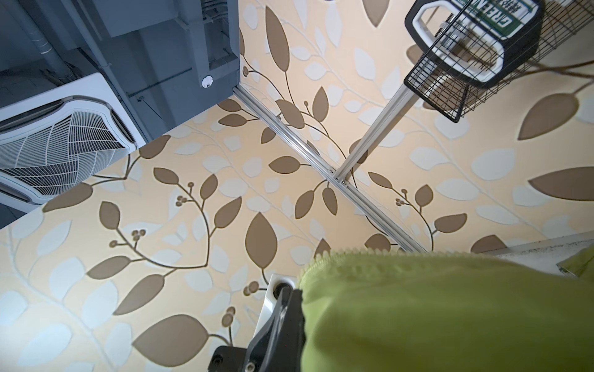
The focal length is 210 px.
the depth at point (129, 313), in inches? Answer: 18.9 in
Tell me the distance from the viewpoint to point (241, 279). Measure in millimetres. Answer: 567 mm
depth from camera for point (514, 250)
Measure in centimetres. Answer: 49.1 cm
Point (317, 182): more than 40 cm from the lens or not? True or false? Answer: True
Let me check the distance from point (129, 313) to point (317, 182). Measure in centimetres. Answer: 60.6 cm
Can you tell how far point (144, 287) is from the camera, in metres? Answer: 0.507 m
